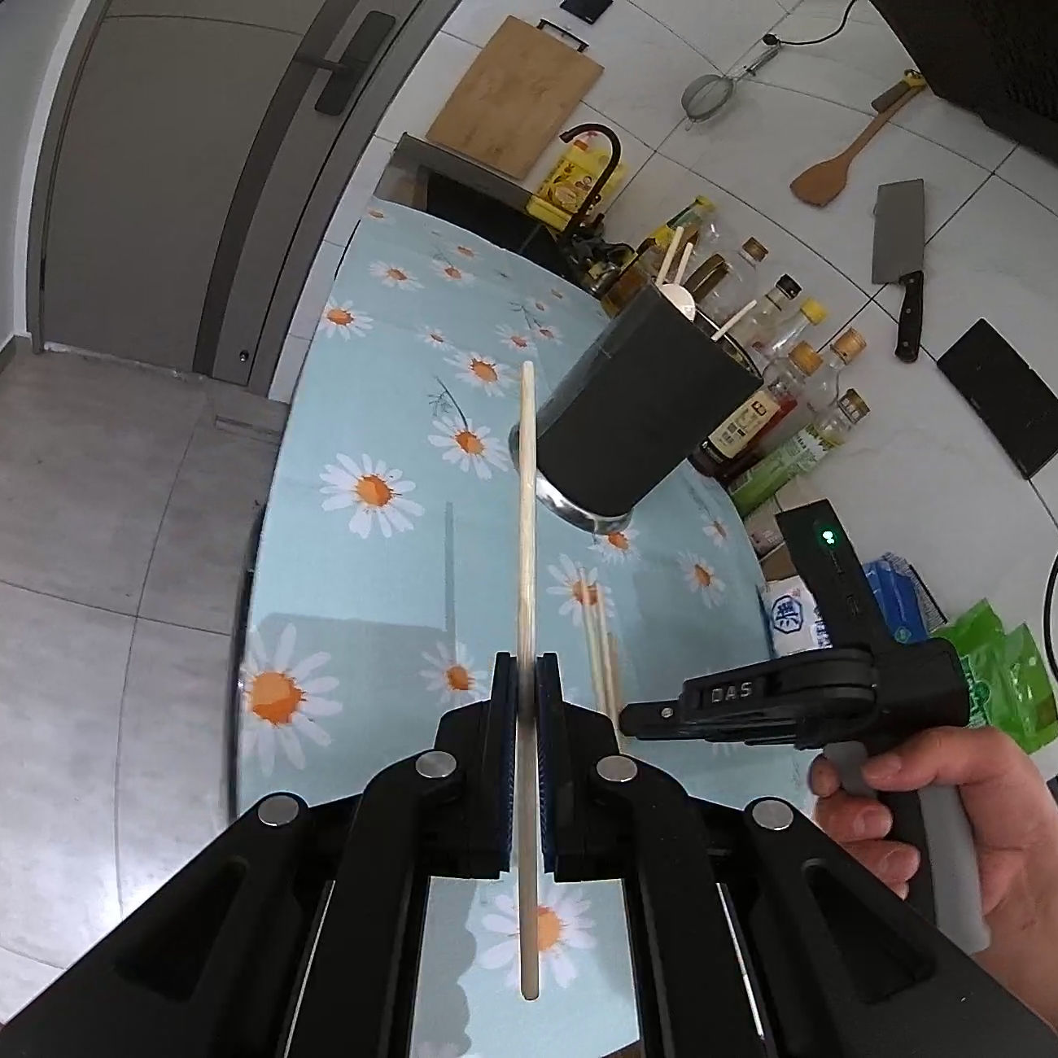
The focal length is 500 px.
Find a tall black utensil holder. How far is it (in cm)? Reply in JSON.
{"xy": [655, 383], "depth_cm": 29.5}
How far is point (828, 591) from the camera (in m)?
0.186
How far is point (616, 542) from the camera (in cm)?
38.4
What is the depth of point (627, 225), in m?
0.974
